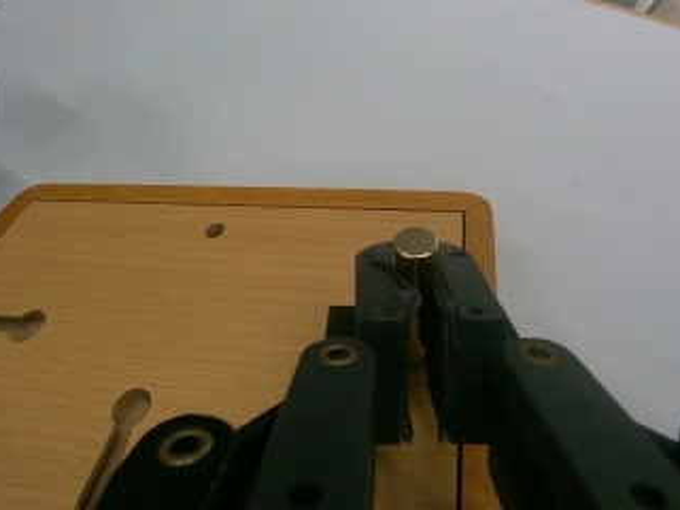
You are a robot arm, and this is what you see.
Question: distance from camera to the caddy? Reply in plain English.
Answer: I can't tell, because I don't see any caddy.

